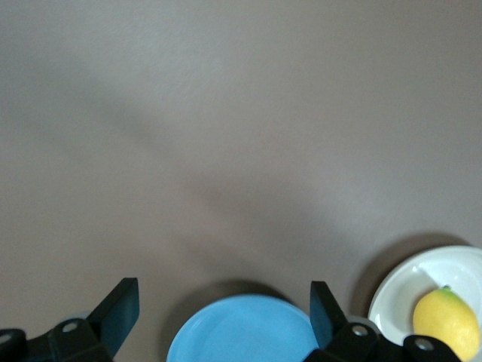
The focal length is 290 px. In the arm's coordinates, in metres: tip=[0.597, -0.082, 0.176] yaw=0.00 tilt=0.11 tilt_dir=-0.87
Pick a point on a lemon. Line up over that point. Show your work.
Lemon: pixel (444, 317)
Spot straight below the gripper: (223, 211)
Error right in the picture: about 0.252 m
Error up in the picture: about -0.126 m
Picture right, in the arm's axes = (cos(yaw), sin(yaw)) = (cos(0.00), sin(0.00)) = (1.000, 0.000)
Picture up, in the arm's axes = (-sin(yaw), cos(yaw)) = (0.000, 1.000)
Move = error right * picture right + error up * picture up = 0.252 * (1.000, 0.000) + (-0.126) * (0.000, 1.000) = (0.252, -0.126) m
Goal = tip + move = (0.597, -0.082) + (0.252, -0.126) = (0.849, -0.208) m
Length of the move = sqrt(0.252^2 + (-0.126)^2) = 0.282 m
Lined up already (within 0.02 m)? 0.282 >= 0.02, so no
